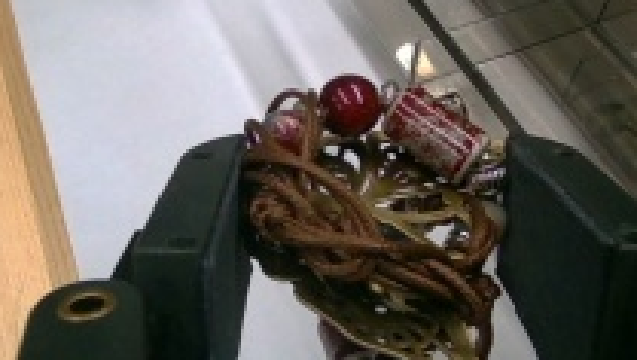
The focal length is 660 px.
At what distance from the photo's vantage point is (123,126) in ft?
0.708

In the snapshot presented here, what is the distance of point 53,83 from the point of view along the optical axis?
225 mm

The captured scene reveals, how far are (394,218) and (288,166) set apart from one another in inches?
0.64

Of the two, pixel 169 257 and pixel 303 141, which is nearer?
pixel 169 257

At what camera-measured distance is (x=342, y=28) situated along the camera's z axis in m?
0.248

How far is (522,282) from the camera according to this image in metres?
0.088

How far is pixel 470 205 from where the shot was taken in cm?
9.1

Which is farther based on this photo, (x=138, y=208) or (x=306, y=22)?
(x=306, y=22)

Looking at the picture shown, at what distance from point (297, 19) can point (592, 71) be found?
107 mm

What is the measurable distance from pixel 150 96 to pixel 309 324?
0.316 feet

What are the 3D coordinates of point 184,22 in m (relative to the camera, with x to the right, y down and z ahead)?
(-0.050, -0.059, 0.245)

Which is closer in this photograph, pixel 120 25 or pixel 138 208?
pixel 138 208

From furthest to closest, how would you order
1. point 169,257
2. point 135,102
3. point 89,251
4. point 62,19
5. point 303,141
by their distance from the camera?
point 62,19
point 135,102
point 89,251
point 303,141
point 169,257

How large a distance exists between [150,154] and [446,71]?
9.8 cm

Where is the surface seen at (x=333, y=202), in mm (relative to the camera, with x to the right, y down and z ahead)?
(2, 3, 88)

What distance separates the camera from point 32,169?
0.227 metres

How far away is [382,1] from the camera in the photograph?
0.622 feet

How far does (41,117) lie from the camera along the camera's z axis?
21.6cm

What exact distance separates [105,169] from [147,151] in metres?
0.014

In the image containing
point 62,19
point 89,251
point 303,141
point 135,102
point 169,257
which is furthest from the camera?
point 62,19

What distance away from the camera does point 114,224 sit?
19.5cm

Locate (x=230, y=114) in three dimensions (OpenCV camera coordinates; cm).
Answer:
(-3.0, -2.2, 22.1)

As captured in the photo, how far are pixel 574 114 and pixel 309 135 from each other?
0.508ft
